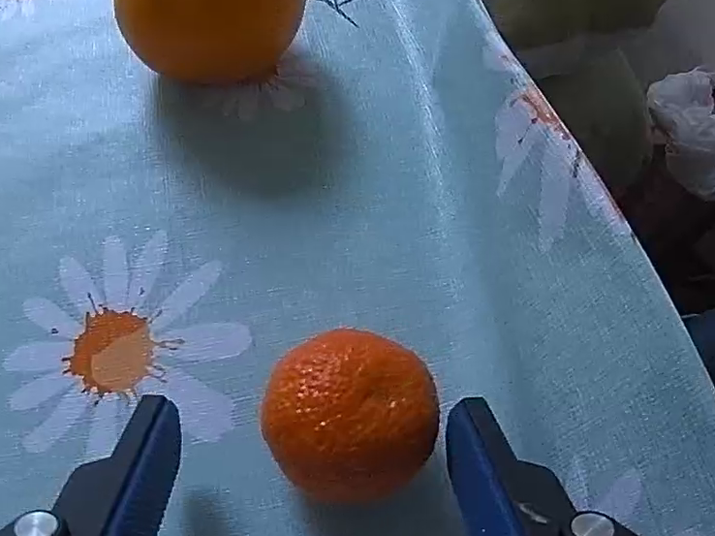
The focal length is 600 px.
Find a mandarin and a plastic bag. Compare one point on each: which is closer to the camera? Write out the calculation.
Mandarin: at (347, 415), depth ≈ 10.6 cm
Plastic bag: at (713, 117), depth ≈ 51.5 cm
Comparison: 10.6 < 51.5
Answer: mandarin
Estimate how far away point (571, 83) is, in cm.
45.9
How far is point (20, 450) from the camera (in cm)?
13.1
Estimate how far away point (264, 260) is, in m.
0.15
